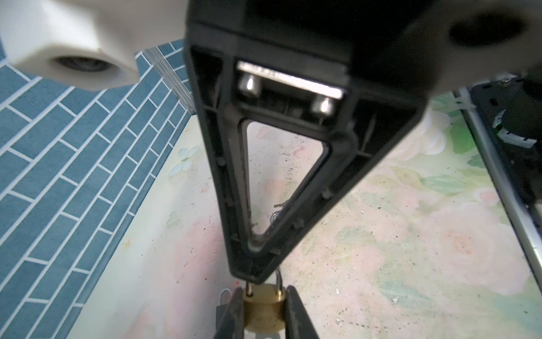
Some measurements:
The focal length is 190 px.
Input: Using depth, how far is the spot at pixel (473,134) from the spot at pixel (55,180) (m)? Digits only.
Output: 0.774
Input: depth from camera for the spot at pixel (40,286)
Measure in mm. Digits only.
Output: 384
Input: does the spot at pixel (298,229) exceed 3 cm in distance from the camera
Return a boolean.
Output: True
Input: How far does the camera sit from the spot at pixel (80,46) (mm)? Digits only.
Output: 66
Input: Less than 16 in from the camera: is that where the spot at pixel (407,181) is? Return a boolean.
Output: True
